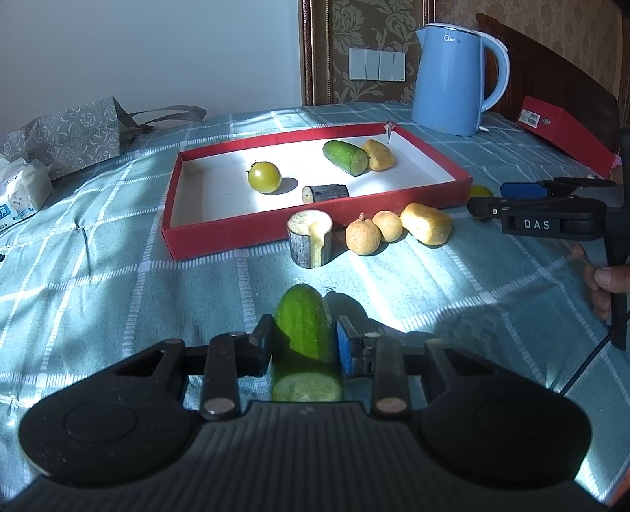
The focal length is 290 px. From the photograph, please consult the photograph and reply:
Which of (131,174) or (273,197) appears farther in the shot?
(131,174)

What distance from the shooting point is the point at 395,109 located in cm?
62.1

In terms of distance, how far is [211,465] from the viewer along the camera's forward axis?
0.135 feet

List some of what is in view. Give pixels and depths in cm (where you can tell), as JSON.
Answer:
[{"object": "grey patterned bag", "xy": [67, 135], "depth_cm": 38.7}, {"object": "blue kettle", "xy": [452, 78], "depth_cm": 44.9}, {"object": "yellow-green tomato", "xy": [264, 177], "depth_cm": 29.5}, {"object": "shallow red box", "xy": [251, 232], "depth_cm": 23.9}, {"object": "tissue pack", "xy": [23, 188]}]

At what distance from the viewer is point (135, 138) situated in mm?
533

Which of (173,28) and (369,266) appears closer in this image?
(369,266)

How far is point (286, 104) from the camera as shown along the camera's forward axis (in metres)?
0.741

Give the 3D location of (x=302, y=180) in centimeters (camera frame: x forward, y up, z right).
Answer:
(33.7, 8.1, -0.3)

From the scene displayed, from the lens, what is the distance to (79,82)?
20.71 inches

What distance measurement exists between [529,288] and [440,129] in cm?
42.4

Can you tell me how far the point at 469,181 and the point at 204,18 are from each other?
72.2 centimetres

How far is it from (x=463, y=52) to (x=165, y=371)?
2.076ft

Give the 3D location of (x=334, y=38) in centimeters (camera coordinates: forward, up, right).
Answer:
(60.8, 53.9, 7.3)

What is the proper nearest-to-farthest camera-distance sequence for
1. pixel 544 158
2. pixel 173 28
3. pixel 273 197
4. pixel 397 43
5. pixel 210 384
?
pixel 210 384, pixel 273 197, pixel 544 158, pixel 173 28, pixel 397 43

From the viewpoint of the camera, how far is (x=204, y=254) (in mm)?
241

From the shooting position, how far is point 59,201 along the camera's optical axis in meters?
0.353

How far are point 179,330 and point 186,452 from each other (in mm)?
156

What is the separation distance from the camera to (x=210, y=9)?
52.7 cm
